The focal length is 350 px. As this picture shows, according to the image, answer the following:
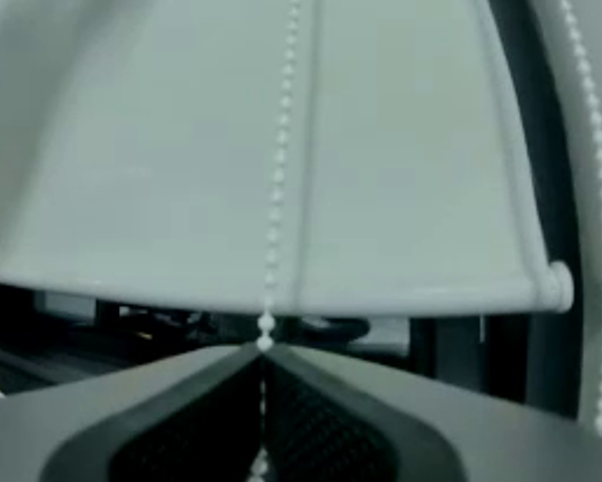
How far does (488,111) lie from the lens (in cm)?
18.9

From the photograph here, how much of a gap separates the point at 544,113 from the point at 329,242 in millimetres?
150

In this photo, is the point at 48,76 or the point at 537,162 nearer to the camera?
the point at 537,162

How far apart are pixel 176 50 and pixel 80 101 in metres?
0.10

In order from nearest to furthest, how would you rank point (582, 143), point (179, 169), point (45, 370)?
point (582, 143) < point (179, 169) < point (45, 370)

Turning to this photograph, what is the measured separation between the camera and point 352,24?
0.21 metres

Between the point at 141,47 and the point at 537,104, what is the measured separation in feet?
0.94

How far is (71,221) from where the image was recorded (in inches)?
9.69

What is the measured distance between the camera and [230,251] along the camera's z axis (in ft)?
0.73

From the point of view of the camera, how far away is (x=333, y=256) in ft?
0.68

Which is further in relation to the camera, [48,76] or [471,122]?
[48,76]

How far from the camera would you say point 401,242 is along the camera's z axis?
0.659 ft

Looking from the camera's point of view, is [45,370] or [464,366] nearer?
[464,366]

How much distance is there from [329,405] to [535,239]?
0.16 meters

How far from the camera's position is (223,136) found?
224mm

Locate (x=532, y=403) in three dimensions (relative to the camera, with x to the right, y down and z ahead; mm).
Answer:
(137, 101, 191)

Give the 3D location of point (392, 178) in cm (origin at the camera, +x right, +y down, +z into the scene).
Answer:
(5.4, -3.5, 20.3)

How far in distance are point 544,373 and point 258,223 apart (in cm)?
19.3

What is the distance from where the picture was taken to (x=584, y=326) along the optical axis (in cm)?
17.5

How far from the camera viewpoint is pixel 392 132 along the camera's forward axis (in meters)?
0.20

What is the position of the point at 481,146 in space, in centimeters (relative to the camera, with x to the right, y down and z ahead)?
(10.6, -5.2, 19.1)

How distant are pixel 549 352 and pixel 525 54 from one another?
0.580 feet

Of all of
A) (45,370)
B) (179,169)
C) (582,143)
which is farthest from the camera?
(45,370)
